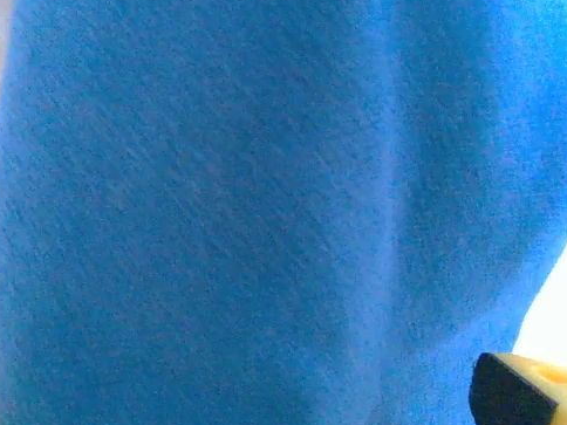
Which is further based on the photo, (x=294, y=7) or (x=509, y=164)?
(x=509, y=164)

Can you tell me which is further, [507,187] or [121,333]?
[507,187]

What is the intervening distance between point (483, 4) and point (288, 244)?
68 mm

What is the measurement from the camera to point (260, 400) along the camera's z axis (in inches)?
3.64

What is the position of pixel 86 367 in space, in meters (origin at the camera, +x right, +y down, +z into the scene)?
(-0.036, 0.028, 0.082)

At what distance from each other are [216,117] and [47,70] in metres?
0.030

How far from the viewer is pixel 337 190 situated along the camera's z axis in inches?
3.58

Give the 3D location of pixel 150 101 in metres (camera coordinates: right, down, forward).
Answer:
(-0.024, -0.020, 0.081)

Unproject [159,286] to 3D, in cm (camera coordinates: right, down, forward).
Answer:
(-2.3, 1.4, 8.5)

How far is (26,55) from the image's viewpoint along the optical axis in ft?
0.251

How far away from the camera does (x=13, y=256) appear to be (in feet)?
0.253

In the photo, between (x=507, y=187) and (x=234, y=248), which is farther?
(x=507, y=187)

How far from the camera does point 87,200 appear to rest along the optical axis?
79mm

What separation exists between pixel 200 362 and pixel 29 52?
6.5 cm

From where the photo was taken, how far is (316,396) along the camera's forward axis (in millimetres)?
96

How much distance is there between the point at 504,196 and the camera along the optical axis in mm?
116

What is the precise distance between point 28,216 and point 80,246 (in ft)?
0.033

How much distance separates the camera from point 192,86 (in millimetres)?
82

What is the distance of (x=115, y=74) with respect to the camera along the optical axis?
0.079 meters

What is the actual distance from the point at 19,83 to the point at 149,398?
0.062m

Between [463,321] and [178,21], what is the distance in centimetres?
10.1
